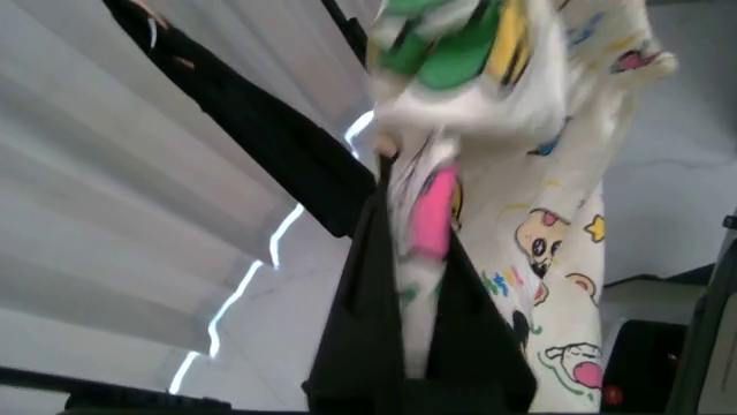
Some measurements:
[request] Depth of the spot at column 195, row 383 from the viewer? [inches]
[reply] 55.4 inches
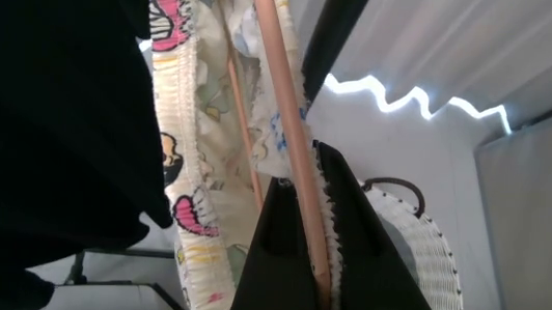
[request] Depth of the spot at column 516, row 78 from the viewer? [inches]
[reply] 47.4 inches
